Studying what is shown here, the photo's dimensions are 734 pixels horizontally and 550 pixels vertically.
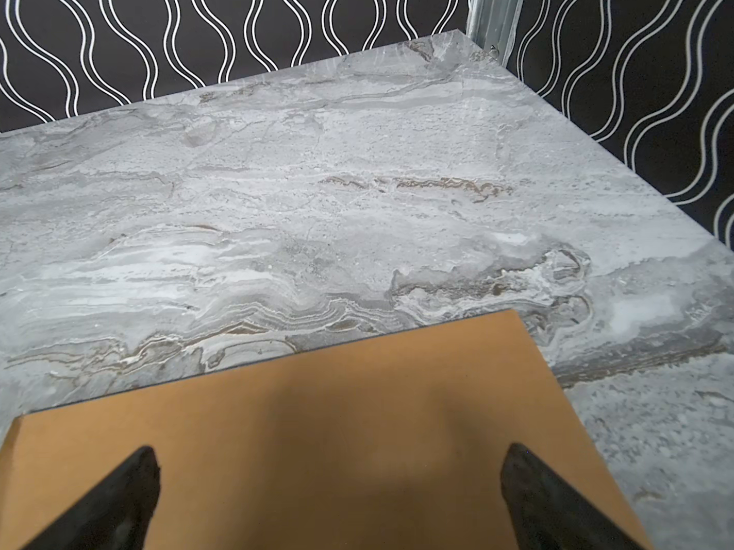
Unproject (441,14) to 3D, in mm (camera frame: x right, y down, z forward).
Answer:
(87, -291, 420)

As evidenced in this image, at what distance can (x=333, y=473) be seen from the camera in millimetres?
135

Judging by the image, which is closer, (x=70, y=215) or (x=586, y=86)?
(x=70, y=215)

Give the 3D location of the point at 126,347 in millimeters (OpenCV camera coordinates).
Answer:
(-126, 35, 169)

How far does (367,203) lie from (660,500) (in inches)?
7.24

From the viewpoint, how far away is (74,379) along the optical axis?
159 mm

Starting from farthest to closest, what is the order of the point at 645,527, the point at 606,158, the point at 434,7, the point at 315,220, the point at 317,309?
the point at 434,7
the point at 606,158
the point at 315,220
the point at 317,309
the point at 645,527

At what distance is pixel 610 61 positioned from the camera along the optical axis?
279mm

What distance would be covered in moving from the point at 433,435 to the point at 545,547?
59 mm

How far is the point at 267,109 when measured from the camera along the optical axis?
31.3cm

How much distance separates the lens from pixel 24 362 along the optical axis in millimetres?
164

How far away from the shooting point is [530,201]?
0.747 feet

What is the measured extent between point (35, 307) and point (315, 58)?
1.184 ft

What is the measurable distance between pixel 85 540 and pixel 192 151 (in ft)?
0.888

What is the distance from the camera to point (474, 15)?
1.332 ft

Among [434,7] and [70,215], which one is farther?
[434,7]

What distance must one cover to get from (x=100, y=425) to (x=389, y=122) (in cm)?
26.9

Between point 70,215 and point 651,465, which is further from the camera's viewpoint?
point 70,215

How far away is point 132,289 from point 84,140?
0.672 feet

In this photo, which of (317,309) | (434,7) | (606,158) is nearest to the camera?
(317,309)

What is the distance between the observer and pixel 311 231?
215 mm

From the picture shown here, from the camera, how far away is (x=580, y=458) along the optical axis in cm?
14.1

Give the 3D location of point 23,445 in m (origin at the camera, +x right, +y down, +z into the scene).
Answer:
(-0.151, 0.070, 0.138)
